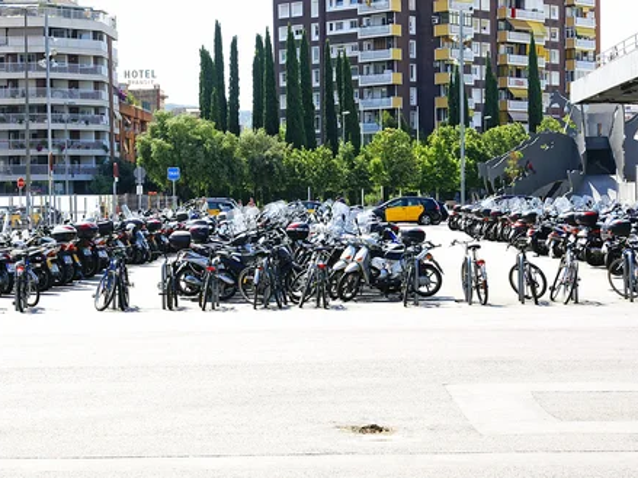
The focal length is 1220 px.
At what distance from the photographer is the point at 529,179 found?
60938 mm

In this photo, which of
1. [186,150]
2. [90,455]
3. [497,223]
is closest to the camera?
[90,455]

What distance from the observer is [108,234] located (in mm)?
27427

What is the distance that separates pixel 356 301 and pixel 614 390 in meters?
9.89

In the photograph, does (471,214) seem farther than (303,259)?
Yes

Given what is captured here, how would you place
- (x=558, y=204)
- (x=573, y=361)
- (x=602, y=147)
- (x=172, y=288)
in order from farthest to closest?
(x=602, y=147) > (x=558, y=204) > (x=172, y=288) > (x=573, y=361)

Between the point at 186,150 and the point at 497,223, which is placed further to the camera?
the point at 186,150

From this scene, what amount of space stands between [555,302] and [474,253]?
1.53 m

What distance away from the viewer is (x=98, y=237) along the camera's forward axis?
89.1 ft

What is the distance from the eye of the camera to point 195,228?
20.4 metres

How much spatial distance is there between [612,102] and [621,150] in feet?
13.0

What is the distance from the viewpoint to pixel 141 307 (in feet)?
62.8

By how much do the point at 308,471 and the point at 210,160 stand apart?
67689 mm

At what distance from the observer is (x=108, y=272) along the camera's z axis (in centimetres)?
1837

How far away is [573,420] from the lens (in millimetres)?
8765

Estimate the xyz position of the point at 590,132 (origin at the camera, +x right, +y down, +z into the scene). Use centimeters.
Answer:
(1362, -532, 6152)

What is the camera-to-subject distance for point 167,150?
73.5 m

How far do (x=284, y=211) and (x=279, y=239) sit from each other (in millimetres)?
10355

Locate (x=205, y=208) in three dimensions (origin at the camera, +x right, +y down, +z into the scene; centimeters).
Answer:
(-413, -111, 4419)

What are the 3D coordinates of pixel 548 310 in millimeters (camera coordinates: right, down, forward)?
(3328, 1033, 17769)

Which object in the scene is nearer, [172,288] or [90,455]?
[90,455]

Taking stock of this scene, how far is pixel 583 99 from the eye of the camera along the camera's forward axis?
171 feet

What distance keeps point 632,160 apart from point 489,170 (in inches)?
363
